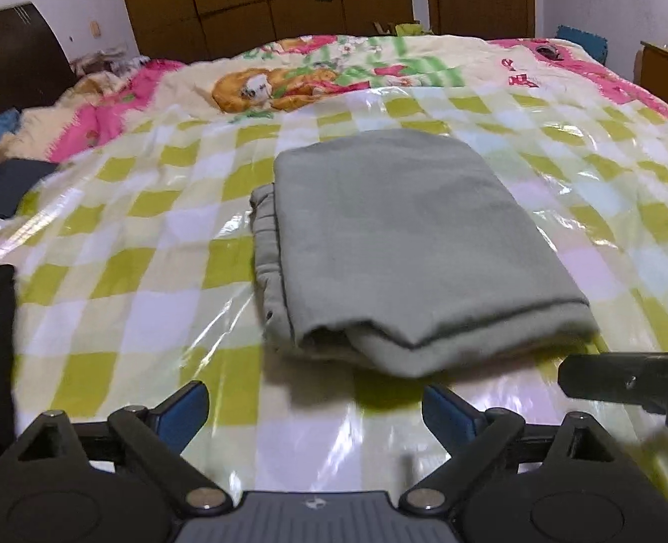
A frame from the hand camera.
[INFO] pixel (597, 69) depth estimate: 80.4 cm
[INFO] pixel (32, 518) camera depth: 3.7 cm
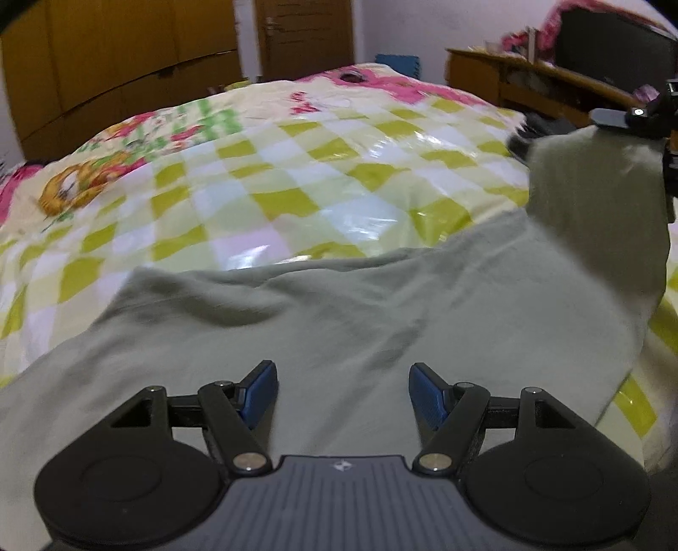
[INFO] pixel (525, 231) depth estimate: 23.7 cm
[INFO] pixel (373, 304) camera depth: 19.5 cm
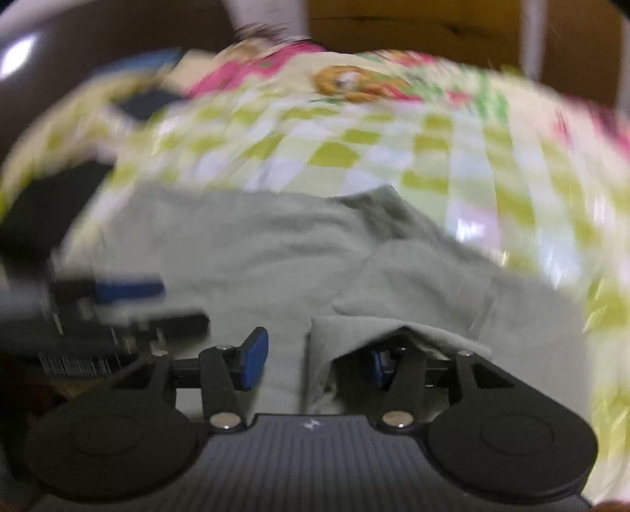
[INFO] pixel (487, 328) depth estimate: 16.7 cm
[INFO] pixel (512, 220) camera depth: 24.5 cm
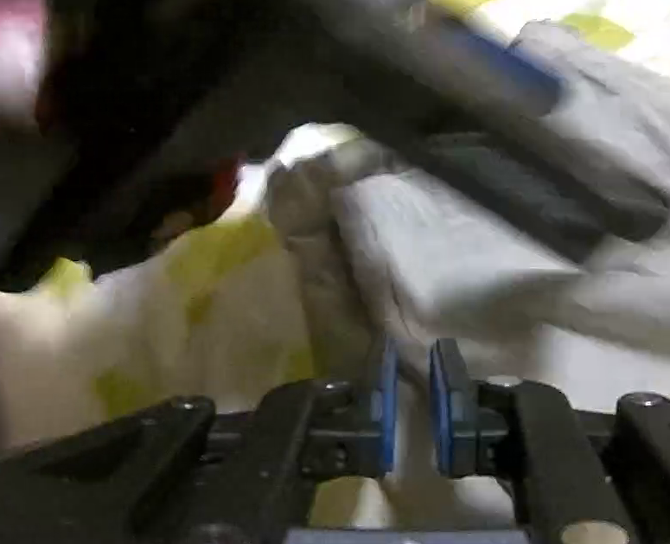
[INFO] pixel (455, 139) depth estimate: 13.8 cm
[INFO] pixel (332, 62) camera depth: 12.8 cm
